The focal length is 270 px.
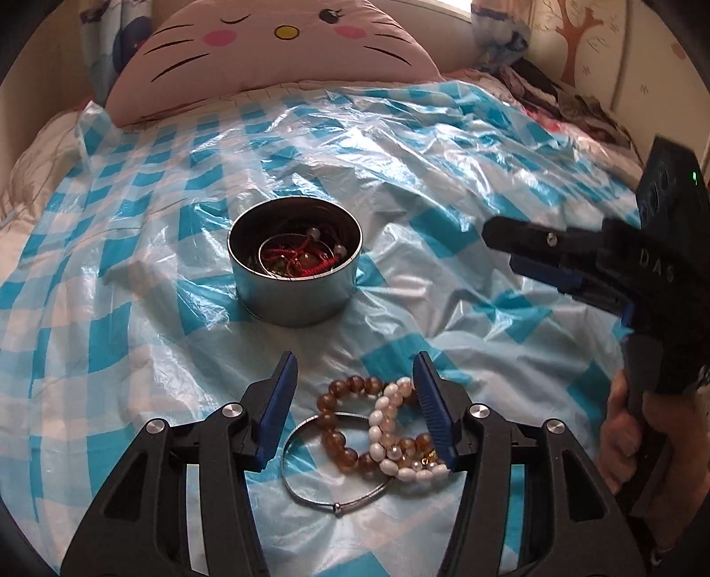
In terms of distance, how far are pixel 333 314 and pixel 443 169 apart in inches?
9.29

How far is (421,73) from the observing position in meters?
0.69

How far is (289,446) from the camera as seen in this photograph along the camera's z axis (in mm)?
131

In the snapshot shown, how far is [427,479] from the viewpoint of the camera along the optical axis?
4.48 inches

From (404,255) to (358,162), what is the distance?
0.16 m

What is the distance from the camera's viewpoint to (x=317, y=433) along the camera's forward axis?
0.14m

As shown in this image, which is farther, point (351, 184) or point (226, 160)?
point (226, 160)

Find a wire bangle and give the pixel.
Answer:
(337, 462)

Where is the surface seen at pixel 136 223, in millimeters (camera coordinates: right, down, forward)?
(-259, -78, 245)

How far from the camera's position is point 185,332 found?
0.546ft

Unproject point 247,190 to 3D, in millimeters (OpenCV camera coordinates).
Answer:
(-117, -110, 275)

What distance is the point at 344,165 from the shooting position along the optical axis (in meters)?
0.31

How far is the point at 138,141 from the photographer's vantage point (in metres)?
0.45

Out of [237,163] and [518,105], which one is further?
[518,105]

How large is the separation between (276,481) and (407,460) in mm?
69

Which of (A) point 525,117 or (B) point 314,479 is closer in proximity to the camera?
(B) point 314,479

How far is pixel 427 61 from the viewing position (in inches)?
27.04

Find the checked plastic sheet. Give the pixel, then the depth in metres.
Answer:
(132, 310), 0.174 metres

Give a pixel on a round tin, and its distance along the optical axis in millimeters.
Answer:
(294,266), 200 millimeters

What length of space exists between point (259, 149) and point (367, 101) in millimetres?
357
